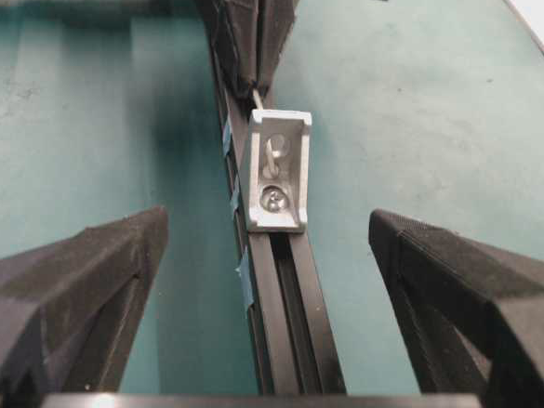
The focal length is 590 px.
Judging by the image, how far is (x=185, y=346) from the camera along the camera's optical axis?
7.68 inches

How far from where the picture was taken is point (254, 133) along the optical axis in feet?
0.60

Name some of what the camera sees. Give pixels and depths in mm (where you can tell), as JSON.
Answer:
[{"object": "wire", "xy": [257, 98]}, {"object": "fitting", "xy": [282, 177], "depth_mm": 195}]

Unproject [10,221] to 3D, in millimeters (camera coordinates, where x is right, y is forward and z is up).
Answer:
(-96, 214, -7)

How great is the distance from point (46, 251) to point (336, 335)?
0.394ft

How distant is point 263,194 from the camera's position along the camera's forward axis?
0.19 metres

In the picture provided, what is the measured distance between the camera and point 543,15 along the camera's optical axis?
38.5 cm

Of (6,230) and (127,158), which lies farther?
(127,158)

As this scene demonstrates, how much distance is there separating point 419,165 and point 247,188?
4.47 inches

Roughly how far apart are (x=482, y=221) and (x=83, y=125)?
6.96 inches

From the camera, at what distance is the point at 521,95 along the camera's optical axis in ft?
1.06

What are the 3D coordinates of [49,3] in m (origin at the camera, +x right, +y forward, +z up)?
(-0.117, 0.306, 0.106)

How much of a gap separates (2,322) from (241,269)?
110mm

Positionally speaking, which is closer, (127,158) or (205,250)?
(205,250)

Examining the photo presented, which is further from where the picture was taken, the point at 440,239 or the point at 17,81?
the point at 17,81

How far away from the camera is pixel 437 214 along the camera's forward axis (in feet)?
0.84

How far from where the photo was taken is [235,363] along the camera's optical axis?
0.19 metres

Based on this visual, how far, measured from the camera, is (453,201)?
0.26 metres
